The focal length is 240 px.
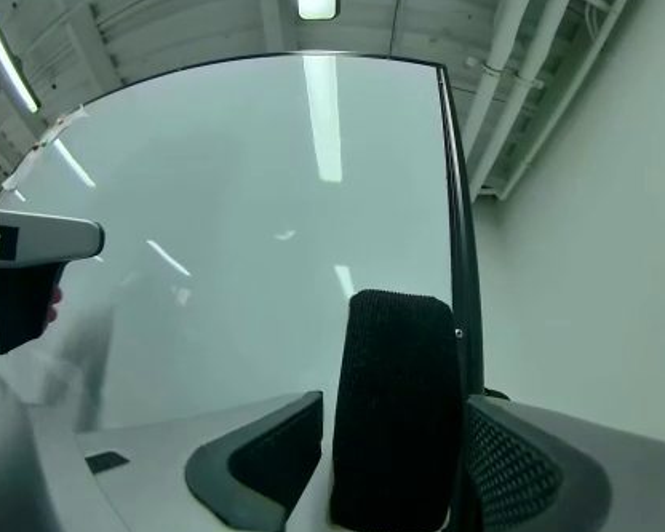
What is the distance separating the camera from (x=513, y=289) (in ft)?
4.101

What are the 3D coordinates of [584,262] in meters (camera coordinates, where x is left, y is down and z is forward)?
(-1.106, -0.023, 0.714)

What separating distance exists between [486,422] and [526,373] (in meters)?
1.509

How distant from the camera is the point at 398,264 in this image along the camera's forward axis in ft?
0.549

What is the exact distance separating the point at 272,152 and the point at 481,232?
1675 mm

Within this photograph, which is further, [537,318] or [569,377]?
[537,318]

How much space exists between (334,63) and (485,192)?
61.74 inches

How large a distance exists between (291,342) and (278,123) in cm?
24.6

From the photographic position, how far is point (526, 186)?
46.04 inches

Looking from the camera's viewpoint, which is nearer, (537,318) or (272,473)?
(272,473)

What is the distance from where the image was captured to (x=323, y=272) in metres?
0.174

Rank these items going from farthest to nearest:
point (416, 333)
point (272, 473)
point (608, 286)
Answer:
point (608, 286)
point (416, 333)
point (272, 473)

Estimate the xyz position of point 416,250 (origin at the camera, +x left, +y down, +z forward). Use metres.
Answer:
(-0.061, -0.012, 0.171)

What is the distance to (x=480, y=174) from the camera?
1294 millimetres

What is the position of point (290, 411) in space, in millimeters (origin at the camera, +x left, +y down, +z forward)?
(19, 56, 88)

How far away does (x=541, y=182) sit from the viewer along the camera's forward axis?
103.2 cm

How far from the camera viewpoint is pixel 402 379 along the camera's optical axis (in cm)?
9.5

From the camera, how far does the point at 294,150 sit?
0.788ft

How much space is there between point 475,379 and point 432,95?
358 millimetres

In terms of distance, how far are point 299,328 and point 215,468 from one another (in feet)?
0.354

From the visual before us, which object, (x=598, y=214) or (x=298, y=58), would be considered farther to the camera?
(x=598, y=214)

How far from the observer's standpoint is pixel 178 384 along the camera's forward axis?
0.540 ft

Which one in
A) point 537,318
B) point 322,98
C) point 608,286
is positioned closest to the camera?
point 322,98
